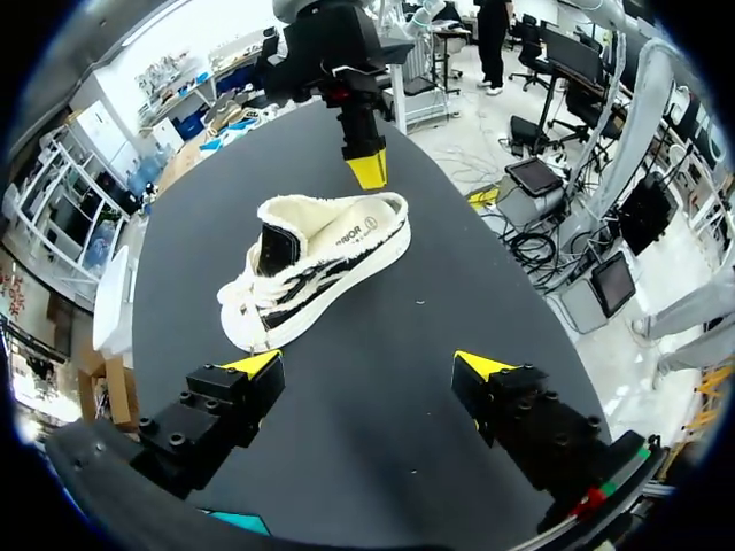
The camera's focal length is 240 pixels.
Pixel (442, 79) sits 170.2 cm from the camera.
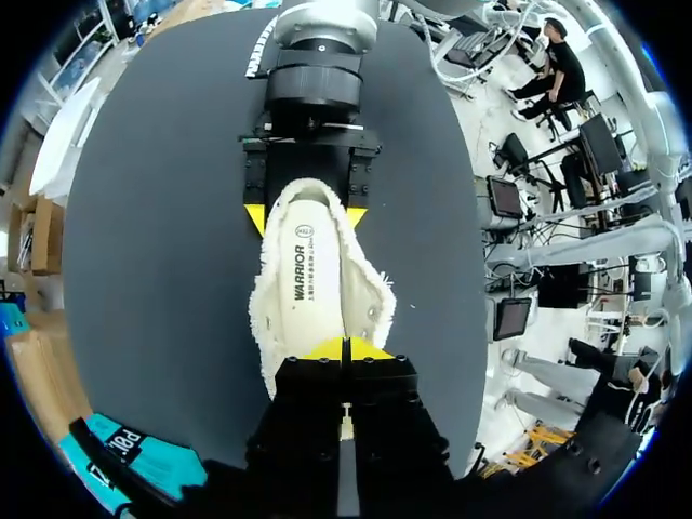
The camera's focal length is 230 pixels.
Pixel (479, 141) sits 138.6 cm from the camera.
